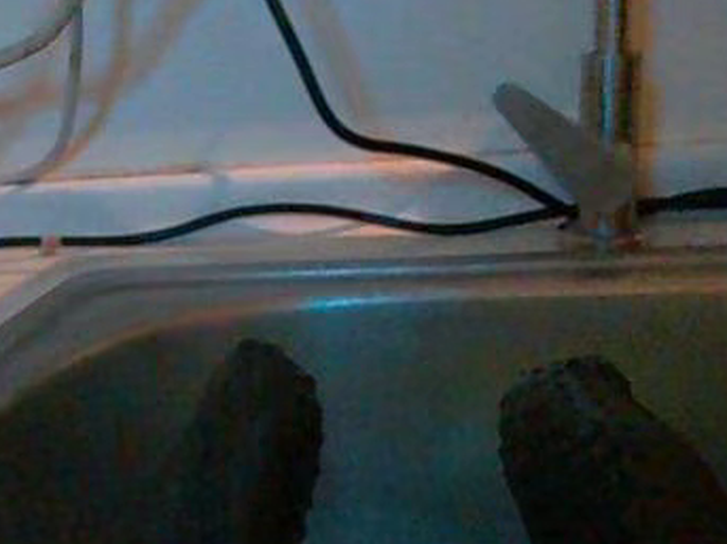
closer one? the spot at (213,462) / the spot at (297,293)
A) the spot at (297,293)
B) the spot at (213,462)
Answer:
B) the spot at (213,462)
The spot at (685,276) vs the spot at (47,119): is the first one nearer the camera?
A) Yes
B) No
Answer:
A) Yes
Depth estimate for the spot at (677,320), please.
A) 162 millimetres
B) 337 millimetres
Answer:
B) 337 millimetres
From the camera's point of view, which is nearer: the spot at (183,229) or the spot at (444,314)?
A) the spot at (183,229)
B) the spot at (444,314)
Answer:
B) the spot at (444,314)
